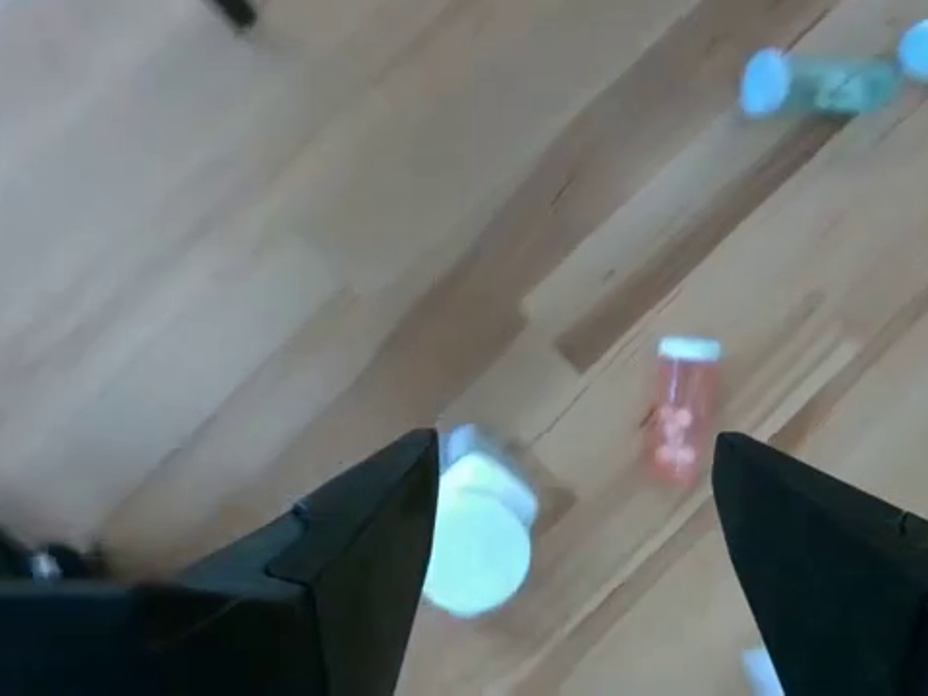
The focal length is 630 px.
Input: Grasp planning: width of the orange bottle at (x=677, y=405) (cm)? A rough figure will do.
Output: ~3 cm
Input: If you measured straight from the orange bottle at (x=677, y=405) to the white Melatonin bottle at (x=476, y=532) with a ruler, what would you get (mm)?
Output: ~129 mm
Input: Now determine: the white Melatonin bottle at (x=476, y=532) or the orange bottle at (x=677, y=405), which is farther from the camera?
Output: the orange bottle
